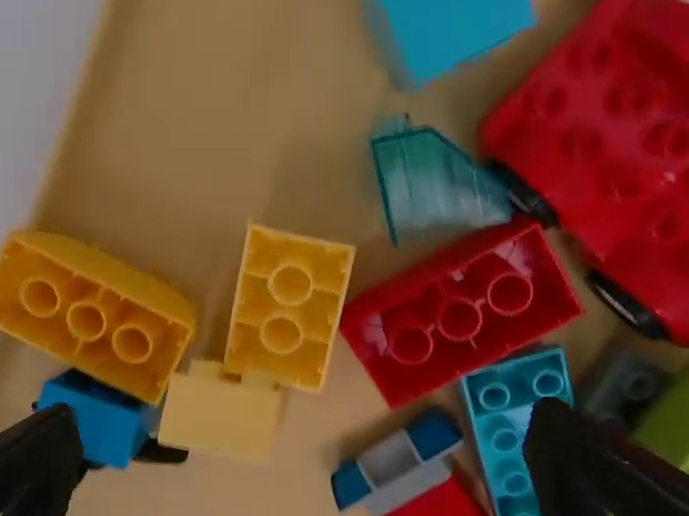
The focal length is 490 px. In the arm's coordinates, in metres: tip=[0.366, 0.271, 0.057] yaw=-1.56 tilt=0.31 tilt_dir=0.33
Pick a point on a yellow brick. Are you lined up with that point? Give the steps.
Yellow brick: pixel (289, 310)
Spot straight below the gripper: (323, 327)
Offset right in the image ≈ -0.011 m
Offset up in the image ≈ 0.006 m
Image right, in the arm's axes = (cos(yaw), sin(yaw)) = (cos(-1.56), sin(-1.56)) = (0.011, -1.000)
Image up, in the arm's axes = (-sin(yaw), cos(yaw)) = (1.000, 0.011)
Move = offset right * image right + offset up * image up = -0.011 * (0.011, -1.000) + 0.006 * (1.000, 0.011) = (0.006, 0.011) m
New position = tip + move = (0.366, 0.271) + (0.006, 0.011) = (0.372, 0.282) m
Length of the move = sqrt(0.006^2 + 0.011^2) = 0.013 m
Lined up (within 0.02 m)? 0.013 < 0.02, so yes
